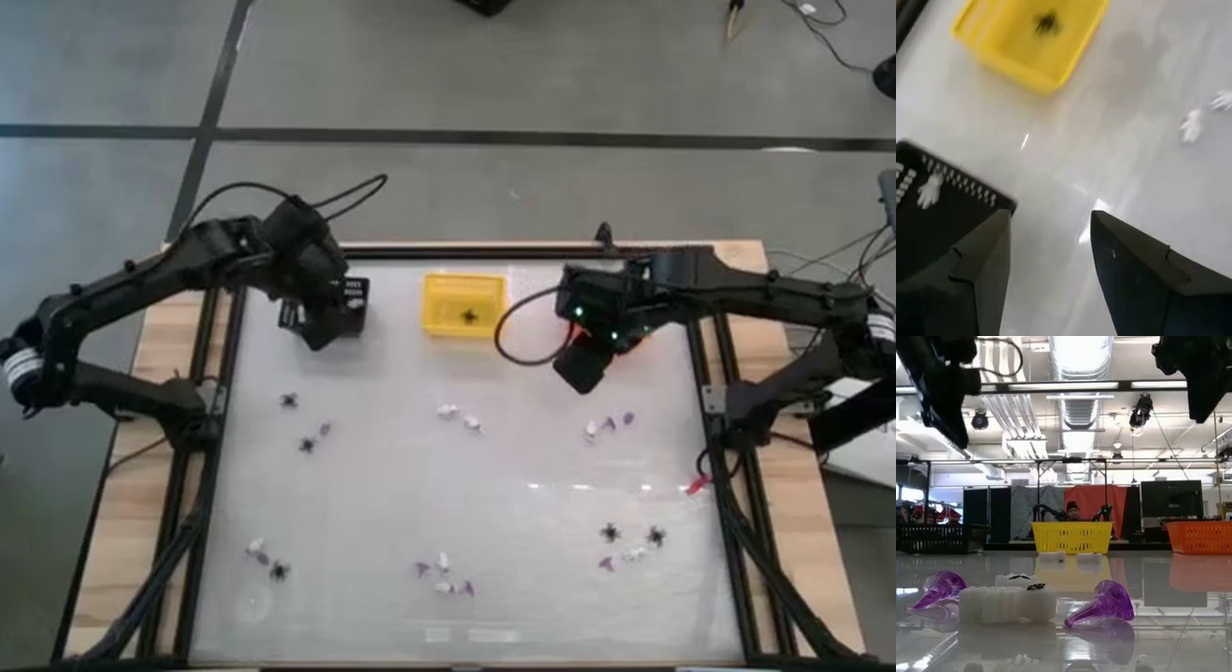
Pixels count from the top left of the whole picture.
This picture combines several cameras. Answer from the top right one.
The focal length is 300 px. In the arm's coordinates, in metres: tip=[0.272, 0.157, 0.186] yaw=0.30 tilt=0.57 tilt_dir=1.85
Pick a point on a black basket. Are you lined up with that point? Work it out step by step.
Black basket: pixel (901, 232)
Where the gripper would land: (1033, 234)
Gap right in the image ≈ -0.126 m
Gap up in the image ≈ 0.001 m
Image right, in the arm's axes = (cos(yaw), sin(yaw)) = (cos(0.30), sin(0.30)) = (0.955, 0.296)
Image up, in the arm's axes = (-sin(yaw), cos(yaw)) = (-0.296, 0.955)
Move = gap right × image right + gap up × image up = -0.126 × (0.955, 0.296) + 0.001 × (-0.296, 0.955) = (-0.121, -0.036) m
Target = tip + move = (0.272, 0.157) + (-0.121, -0.036) = (0.151, 0.121) m
Distance to move = √((-0.121)² + (-0.036)²) = 0.126 m
Lined up (within 0.02 m)? 0.126 ≥ 0.02, so no
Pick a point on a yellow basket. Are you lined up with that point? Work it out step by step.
Yellow basket: pixel (1031, 37)
Where the gripper would land: (1033, 234)
Gap right in the image ≈ 0.000 m
Gap up in the image ≈ 0.207 m
Image right, in the arm's axes = (cos(yaw), sin(yaw)) = (cos(0.30), sin(0.30)) = (0.955, 0.296)
Image up, in the arm's axes = (-sin(yaw), cos(yaw)) = (-0.296, 0.955)
Move = gap right × image right + gap up × image up = 0.000 × (0.955, 0.296) + 0.207 × (-0.296, 0.955) = (-0.061, 0.198) m
Target = tip + move = (0.272, 0.157) + (-0.061, 0.198) = (0.211, 0.355) m
Distance to move = √((-0.061)² + 0.198²) = 0.207 m
Lined up (within 0.02 m)? 0.207 ≥ 0.02, so no
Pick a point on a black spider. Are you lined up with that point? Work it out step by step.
Black spider: pixel (1048, 22)
Where the gripper would land: (1033, 234)
Gap right in the image ≈ 0.019 m
Gap up in the image ≈ 0.227 m
Image right, in the arm's axes = (cos(yaw), sin(yaw)) = (cos(0.30), sin(0.30)) = (0.955, 0.296)
Image up, in the arm's axes = (-sin(yaw), cos(yaw)) = (-0.296, 0.955)
Move = gap right × image right + gap up × image up = 0.019 × (0.955, 0.296) + 0.227 × (-0.296, 0.955) = (-0.049, 0.222) m
Target = tip + move = (0.272, 0.157) + (-0.049, 0.222) = (0.223, 0.379) m
Distance to move = √((-0.049)² + 0.222²) = 0.227 m
Lined up (within 0.02 m)? 0.227 ≥ 0.02, so no
